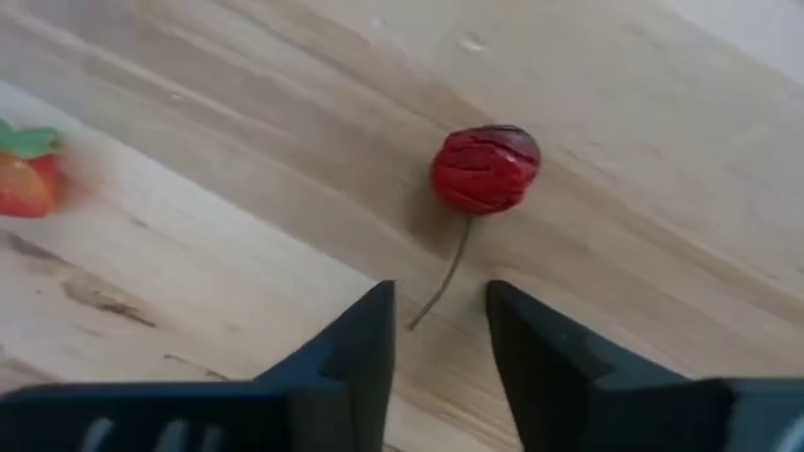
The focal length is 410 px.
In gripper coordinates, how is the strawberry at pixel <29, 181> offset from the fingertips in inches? 4.4 inches to the left, 1.2 inches up, 0.4 inches forward.
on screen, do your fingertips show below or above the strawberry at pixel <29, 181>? Below.
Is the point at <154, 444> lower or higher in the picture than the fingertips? Lower.
